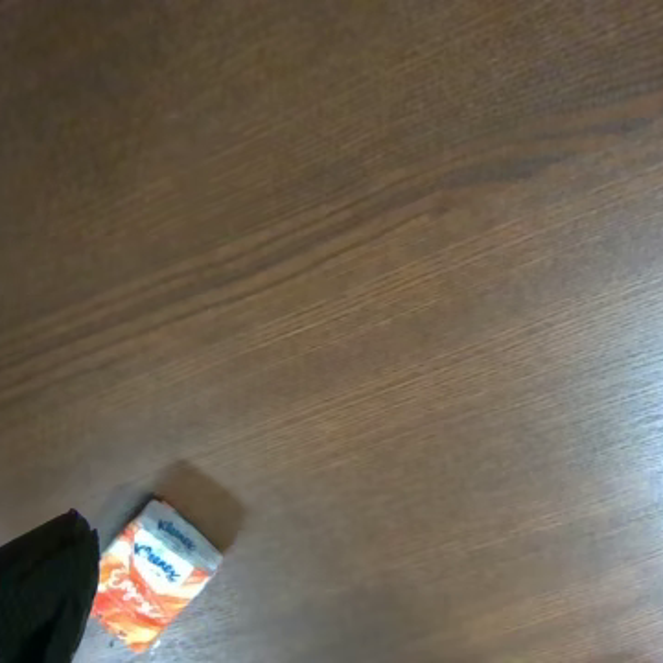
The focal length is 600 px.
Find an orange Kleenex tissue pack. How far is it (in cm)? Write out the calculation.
Pixel: (157, 564)
Edge pixels: (113, 544), (183, 609)
Apparent size = sqrt((183 - 113)**2 + (609 - 544)**2) = 96 px
Physical size ~ 5.5 cm
Depth = focal length * physical size / apparent size = 600 * 5.5 / 96 = 34.4 cm
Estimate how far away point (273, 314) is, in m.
0.309
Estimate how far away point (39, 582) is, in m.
0.079
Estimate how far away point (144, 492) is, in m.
0.344
